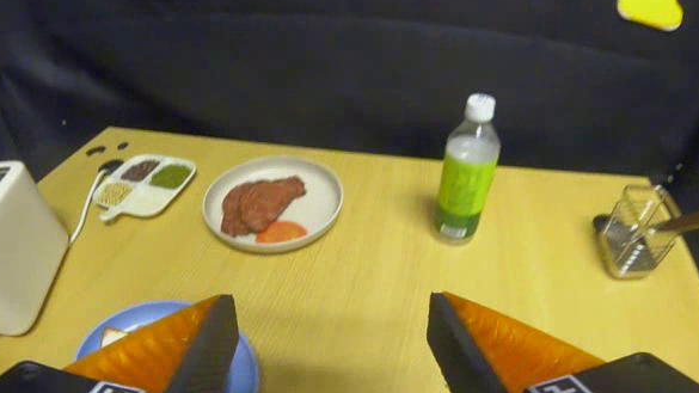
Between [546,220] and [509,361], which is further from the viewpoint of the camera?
[546,220]

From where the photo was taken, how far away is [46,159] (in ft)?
2.850

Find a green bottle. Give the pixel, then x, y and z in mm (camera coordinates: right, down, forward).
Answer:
(467, 174), at (126, -24, 405)

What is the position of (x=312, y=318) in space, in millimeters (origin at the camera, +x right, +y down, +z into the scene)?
(-39, 154, 411)

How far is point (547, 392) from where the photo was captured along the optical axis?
0.074m

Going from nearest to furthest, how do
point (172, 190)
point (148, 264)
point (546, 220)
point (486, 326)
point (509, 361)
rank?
1. point (509, 361)
2. point (486, 326)
3. point (148, 264)
4. point (546, 220)
5. point (172, 190)

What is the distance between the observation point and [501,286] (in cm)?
43.4

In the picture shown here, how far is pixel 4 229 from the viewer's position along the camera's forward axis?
1.050 feet

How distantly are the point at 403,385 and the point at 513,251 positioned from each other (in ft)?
0.803

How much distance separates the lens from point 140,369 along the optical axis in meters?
0.090

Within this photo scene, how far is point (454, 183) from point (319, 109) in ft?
1.172

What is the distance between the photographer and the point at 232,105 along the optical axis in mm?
720

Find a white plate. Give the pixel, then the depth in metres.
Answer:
[313,222], 0.533 metres

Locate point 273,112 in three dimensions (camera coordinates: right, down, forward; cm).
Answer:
(-14.4, -17.9, 71.2)

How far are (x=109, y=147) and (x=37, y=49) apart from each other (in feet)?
1.351

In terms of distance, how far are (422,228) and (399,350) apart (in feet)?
0.667

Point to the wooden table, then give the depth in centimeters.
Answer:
[349, 304], 42.6 centimeters

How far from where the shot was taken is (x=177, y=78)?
27.46 inches

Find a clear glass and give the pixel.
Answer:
[636, 234]

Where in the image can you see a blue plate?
[134, 321]

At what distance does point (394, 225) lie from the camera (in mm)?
529
